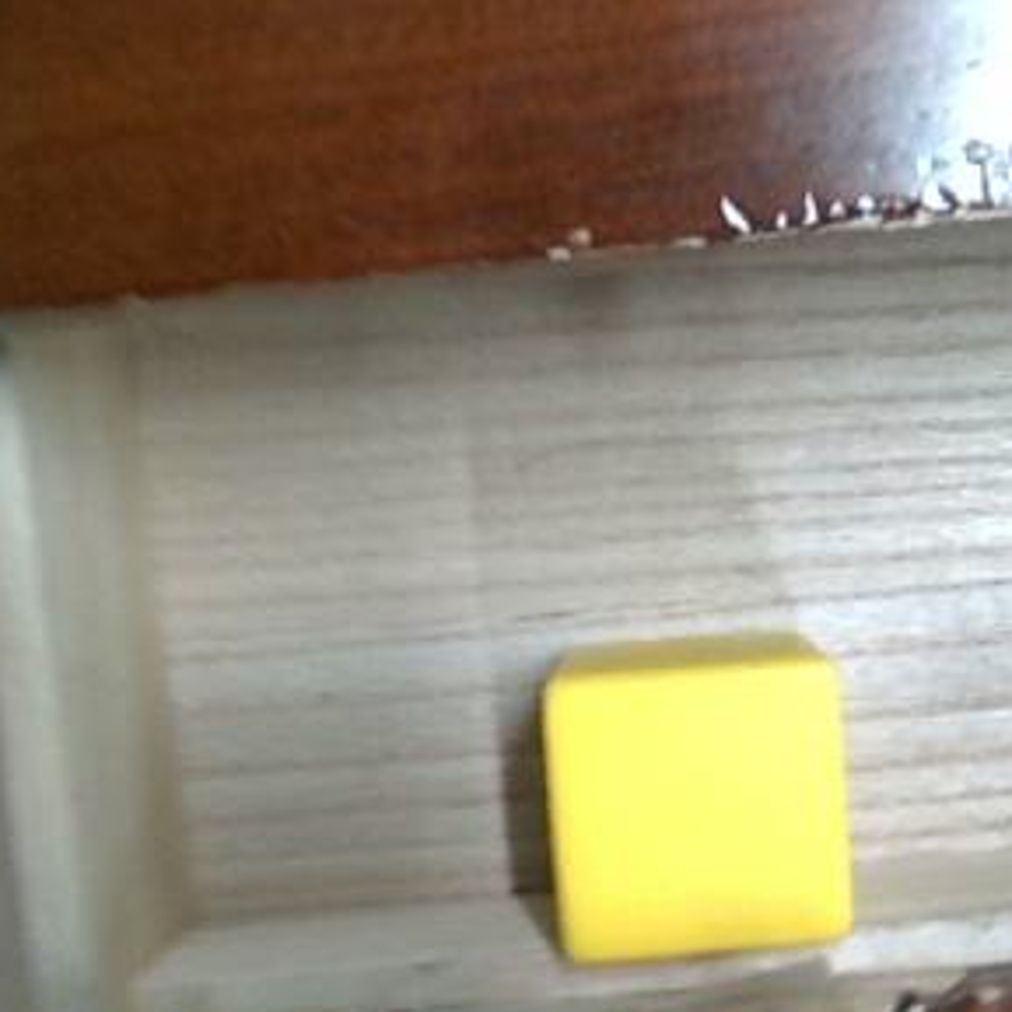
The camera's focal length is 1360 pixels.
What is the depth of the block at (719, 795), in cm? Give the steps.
Real size ≈ 5.2 cm
Endpoints: (542, 809), (850, 786)
Size in pixels = √((850 - 542)² + (809 - 786)²) = 309 px
Distance from the camera = focal length · real size / size in pixels = 1360 · 5.2 / 309 = 22.9 cm
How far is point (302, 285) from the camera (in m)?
0.186
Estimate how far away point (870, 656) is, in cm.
27.7
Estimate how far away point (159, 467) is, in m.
0.273
